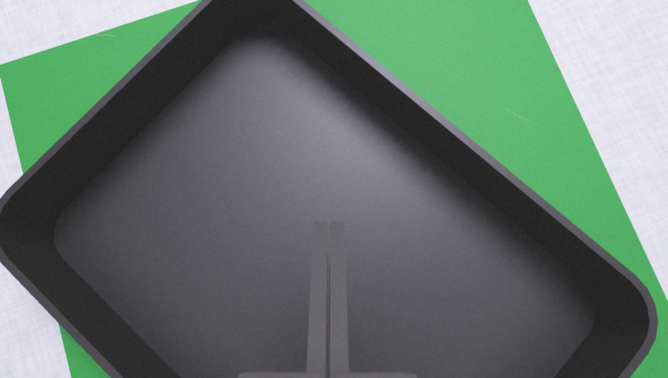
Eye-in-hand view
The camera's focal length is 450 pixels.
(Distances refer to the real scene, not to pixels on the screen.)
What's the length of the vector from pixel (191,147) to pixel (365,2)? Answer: Straight line: 11 cm.
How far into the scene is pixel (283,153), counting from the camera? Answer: Estimated at 20 cm.
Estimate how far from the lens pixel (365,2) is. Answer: It's roughly 22 cm from the lens.
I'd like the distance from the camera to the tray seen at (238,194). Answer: Roughly 20 cm from the viewpoint.
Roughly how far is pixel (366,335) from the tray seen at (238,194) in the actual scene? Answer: roughly 8 cm
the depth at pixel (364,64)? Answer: Around 18 cm.
